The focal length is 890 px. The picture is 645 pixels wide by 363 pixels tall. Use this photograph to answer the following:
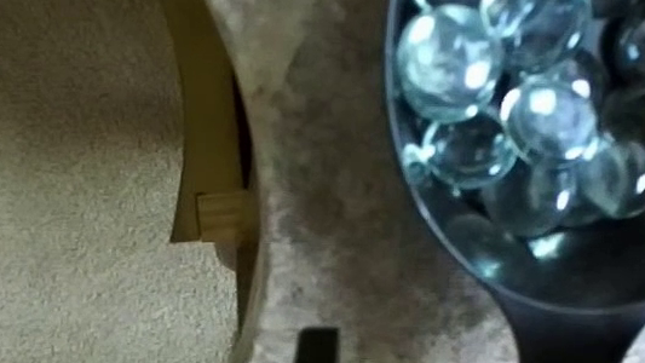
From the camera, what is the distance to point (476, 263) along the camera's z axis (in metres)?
0.158

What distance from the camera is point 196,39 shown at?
1.036 ft

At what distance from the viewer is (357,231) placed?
7.51 inches

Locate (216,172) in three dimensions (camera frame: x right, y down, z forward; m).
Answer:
(-0.038, -0.003, 0.324)

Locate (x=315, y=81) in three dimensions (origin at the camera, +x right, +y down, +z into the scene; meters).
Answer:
(-0.001, -0.020, 0.185)

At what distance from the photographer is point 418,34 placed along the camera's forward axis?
0.171m

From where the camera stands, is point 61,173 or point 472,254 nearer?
point 472,254

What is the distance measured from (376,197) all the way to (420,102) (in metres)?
0.027

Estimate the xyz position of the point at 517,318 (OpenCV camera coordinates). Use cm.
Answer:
(3.5, 2.5, 15.6)

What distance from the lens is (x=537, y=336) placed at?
0.516ft

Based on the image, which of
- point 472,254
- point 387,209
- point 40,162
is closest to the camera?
point 472,254

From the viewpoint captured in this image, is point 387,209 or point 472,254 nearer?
point 472,254

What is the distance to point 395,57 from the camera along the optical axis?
162 millimetres

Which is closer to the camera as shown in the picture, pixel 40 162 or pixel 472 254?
pixel 472 254

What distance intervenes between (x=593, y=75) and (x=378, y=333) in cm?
7.1

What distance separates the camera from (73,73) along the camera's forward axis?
723 mm

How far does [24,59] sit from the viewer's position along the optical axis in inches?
28.24

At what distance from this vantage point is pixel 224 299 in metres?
0.770

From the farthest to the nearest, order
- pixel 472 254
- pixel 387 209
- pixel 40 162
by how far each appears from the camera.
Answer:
pixel 40 162
pixel 387 209
pixel 472 254

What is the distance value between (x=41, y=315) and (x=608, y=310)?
0.669m

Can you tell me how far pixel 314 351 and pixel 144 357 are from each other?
655 millimetres

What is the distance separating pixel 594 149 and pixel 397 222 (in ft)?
0.143
